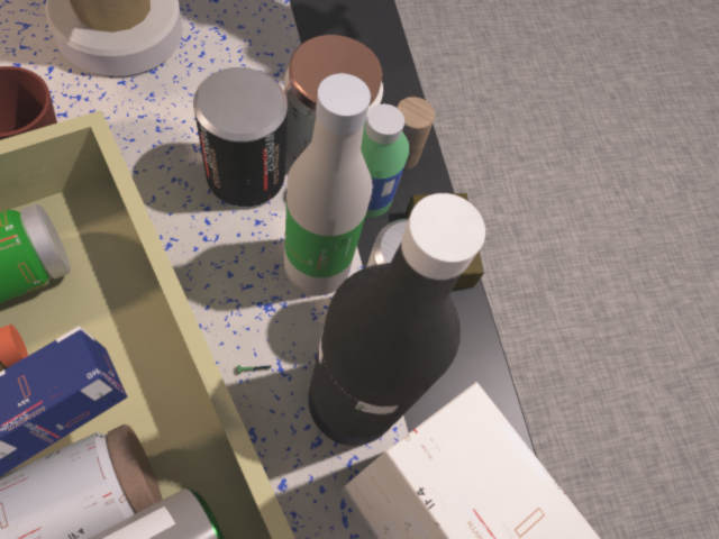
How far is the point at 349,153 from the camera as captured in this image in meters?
0.38

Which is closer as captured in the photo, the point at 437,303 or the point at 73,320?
the point at 437,303

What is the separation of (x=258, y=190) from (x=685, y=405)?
1.25 meters

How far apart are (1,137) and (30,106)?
0.238 ft

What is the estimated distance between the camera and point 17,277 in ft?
1.52

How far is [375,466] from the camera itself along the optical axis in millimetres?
317

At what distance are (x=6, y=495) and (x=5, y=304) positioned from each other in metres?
0.18

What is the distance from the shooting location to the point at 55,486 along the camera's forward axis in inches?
15.14

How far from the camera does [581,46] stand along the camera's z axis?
1.84m

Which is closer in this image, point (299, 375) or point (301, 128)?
point (299, 375)

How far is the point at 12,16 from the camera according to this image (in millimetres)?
626

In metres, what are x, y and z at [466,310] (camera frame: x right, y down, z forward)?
(0.098, 0.037, 0.555)

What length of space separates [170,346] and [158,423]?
6.3 cm

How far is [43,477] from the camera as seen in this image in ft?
1.27

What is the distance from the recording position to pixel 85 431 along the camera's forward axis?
0.47 meters

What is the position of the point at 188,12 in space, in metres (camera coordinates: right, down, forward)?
(-0.185, -0.277, 0.658)

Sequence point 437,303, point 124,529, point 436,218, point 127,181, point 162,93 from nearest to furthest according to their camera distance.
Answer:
1. point 436,218
2. point 437,303
3. point 124,529
4. point 127,181
5. point 162,93
